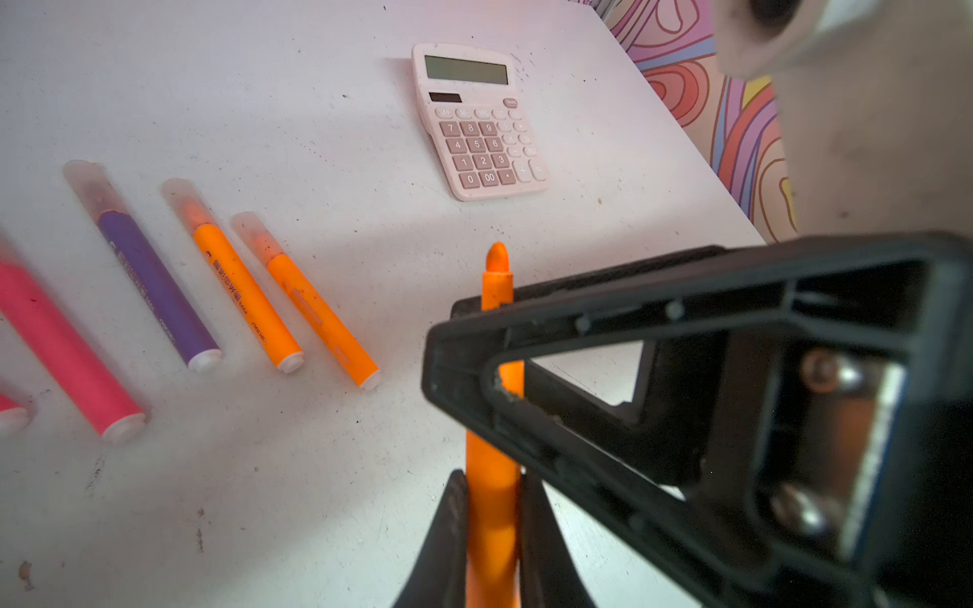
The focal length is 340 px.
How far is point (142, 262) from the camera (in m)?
0.186
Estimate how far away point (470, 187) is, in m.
0.308
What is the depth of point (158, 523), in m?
0.159
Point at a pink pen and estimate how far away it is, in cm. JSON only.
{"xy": [119, 412], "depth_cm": 15.9}
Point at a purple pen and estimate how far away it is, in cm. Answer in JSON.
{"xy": [184, 328], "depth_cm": 18.1}
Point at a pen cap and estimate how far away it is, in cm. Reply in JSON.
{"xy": [248, 224], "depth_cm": 21.8}
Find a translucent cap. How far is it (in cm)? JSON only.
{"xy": [180, 193], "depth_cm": 20.8}
